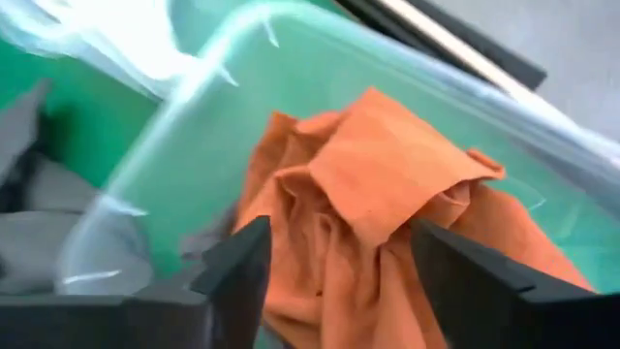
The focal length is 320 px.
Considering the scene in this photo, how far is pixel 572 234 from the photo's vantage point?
0.860ft

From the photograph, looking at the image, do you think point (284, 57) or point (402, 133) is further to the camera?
point (284, 57)

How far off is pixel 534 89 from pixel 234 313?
1.114 feet

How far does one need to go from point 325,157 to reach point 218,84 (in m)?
0.230

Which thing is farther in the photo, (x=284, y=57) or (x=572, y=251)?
(x=284, y=57)

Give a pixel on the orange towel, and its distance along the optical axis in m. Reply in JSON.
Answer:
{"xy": [387, 207], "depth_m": 0.129}

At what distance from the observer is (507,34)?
0.310 metres

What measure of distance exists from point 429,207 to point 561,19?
0.310 m

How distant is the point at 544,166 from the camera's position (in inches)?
10.94

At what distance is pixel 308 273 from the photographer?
16.8 centimetres

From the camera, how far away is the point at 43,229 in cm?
29.3

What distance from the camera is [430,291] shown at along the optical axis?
3.58 inches

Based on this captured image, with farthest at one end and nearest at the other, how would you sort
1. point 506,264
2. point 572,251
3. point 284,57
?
point 284,57
point 572,251
point 506,264

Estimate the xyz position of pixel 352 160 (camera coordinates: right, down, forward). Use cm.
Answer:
(1.8, -0.7, 14.4)

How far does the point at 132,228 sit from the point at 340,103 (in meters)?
0.240

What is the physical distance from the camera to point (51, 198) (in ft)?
1.042

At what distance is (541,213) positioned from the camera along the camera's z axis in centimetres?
26.9

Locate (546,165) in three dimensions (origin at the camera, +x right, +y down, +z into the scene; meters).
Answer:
(0.208, -0.009, 0.278)
